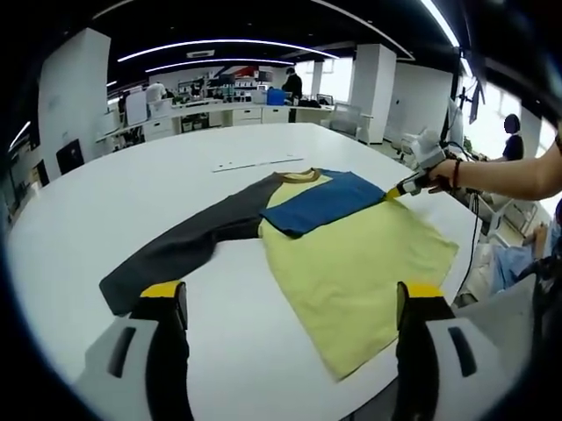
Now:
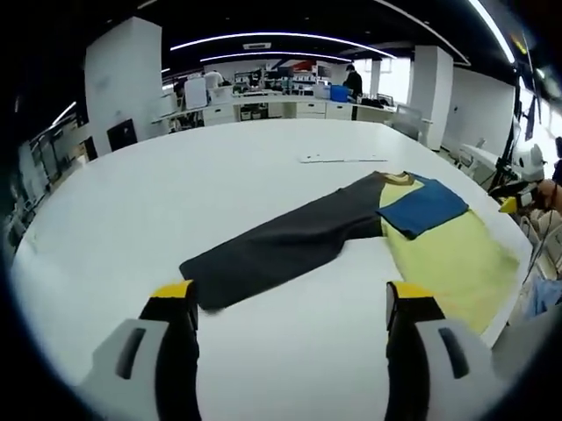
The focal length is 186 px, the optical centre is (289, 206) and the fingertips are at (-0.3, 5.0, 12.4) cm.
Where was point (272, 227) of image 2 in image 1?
[160, 239]
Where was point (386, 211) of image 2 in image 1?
[271, 212]
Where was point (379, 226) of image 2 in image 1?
[256, 228]
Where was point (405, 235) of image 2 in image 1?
[287, 234]
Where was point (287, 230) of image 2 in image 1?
[170, 240]
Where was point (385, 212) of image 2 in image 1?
[268, 213]
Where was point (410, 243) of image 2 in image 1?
[294, 242]
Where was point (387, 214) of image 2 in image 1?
[271, 215]
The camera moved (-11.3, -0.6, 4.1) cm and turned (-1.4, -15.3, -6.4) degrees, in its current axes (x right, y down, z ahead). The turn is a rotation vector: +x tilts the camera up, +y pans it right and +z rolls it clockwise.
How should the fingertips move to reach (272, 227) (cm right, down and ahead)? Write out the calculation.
In image 1: (160, 239)
Lens distortion: too large to triangulate
Estimated depth: about 28.8 cm
Right of the camera = (x - centre x) * depth / focal length = (272 - 289) * 28.8 / 186 = -2.6 cm
Down from the camera = (y - centre y) * depth / focal length = (227 - 206) * 28.8 / 186 = 3.3 cm
From the fingertips = (right, down, depth) - fingertips = (-2.6, 3.3, 28.8) - (-0.3, 5.0, 12.4) = (-2.3, -1.7, 16.4) cm
Would the fingertips close on that exact spot? no
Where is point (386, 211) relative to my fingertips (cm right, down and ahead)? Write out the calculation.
In image 1: (271, 212)
Lens distortion: too large to triangulate
Estimated depth: about 31.1 cm
Right of the camera: about 18.0 cm
Down from the camera: about 1.0 cm
From the fingertips = (right, down, depth) - fingertips = (18.0, 1.0, 31.1) - (-0.3, 5.0, 12.4) = (18.3, -4.0, 18.7) cm
Would the fingertips close on that exact spot? no
